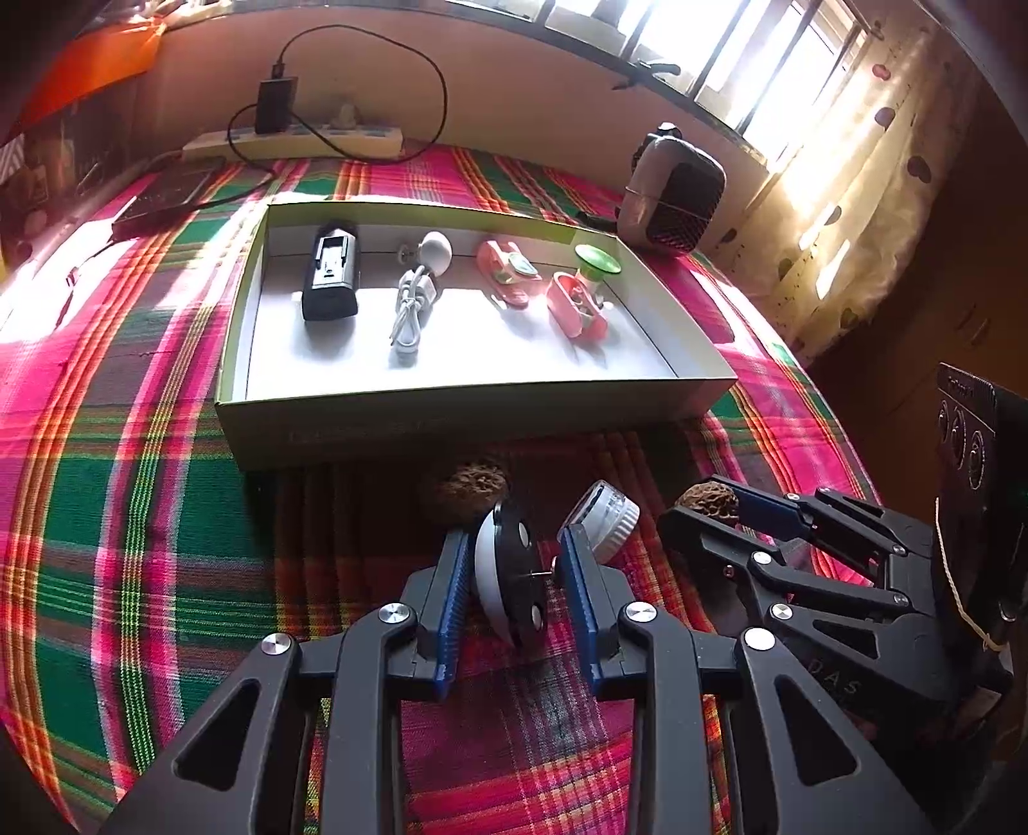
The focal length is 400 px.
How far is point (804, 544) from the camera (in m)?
0.193
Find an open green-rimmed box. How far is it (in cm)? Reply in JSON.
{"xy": [450, 411], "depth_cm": 13.0}
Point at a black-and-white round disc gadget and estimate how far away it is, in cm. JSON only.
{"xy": [508, 578], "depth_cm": 10.1}
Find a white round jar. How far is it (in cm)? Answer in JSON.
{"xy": [604, 517], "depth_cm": 12.8}
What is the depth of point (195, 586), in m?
0.089
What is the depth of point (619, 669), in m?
0.066
